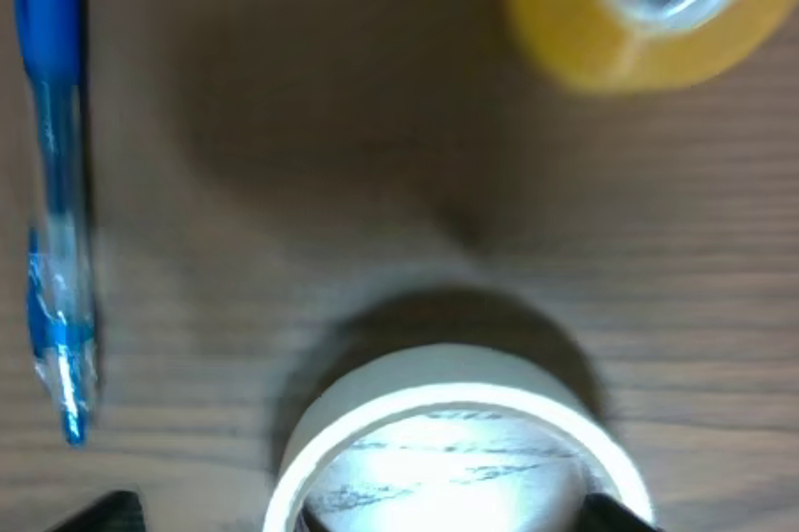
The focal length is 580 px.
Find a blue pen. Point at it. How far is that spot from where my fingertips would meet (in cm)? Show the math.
Where the fingertips would meet: at (347, 523), depth ≈ 9.5 cm
Blue pen: at (59, 281), depth ≈ 13.5 cm
Forward = object depth - fingertip depth = 13.5 - 9.5 = 4.0 cm
Right of the fingertips ≈ -6.8 cm
Down from the fingertips ≈ -4.3 cm
Distance = sqrt(forward^2 + right^2 + down^2) = sqrt(4.0^2 + (-6.8)^2 + (-4.3)^2) = 9.0 cm
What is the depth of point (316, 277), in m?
0.141
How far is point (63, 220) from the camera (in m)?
0.133
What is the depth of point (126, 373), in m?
0.149
